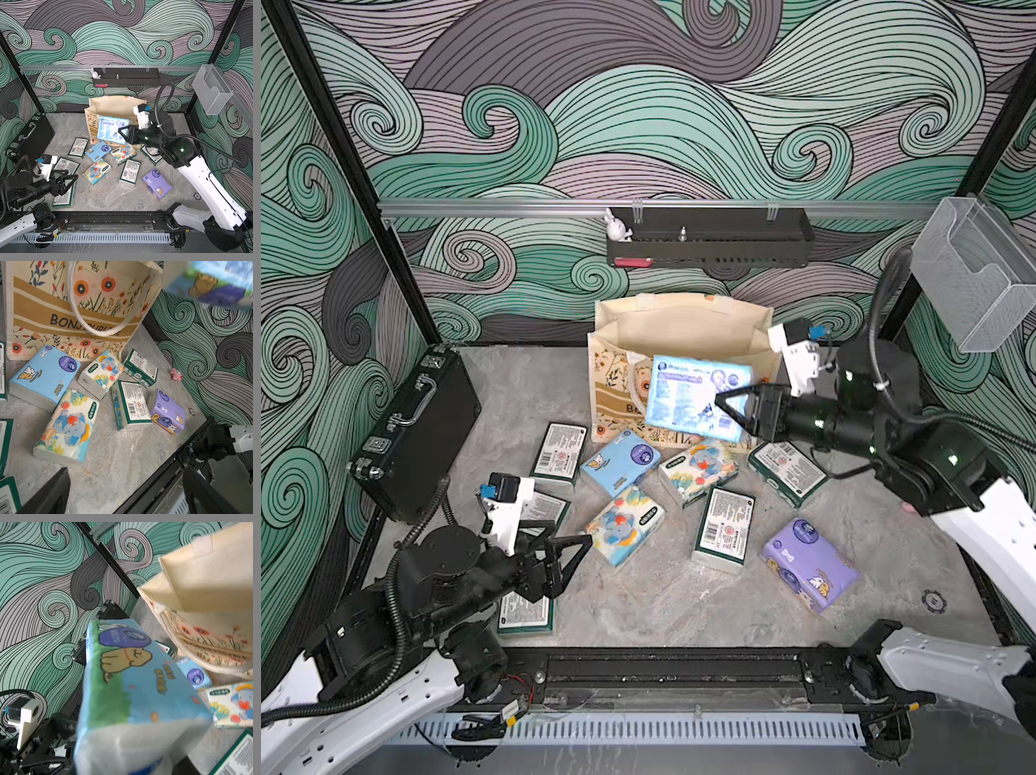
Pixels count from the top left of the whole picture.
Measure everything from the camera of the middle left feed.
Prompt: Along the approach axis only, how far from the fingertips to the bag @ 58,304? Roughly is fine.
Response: 11 in

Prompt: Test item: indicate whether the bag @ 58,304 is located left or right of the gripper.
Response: left

